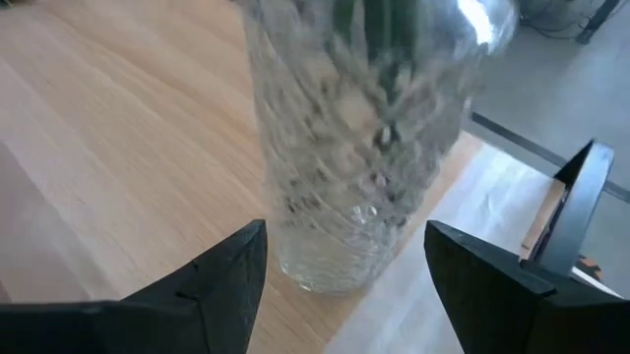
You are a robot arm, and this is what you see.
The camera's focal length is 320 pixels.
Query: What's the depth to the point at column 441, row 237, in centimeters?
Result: 9.2
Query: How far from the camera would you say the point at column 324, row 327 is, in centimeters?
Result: 12.7
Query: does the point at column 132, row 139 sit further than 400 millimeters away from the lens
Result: nope
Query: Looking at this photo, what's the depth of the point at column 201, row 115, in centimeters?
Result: 19.4
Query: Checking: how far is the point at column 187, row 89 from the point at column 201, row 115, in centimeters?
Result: 2.7
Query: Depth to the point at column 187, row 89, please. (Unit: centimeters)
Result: 20.7
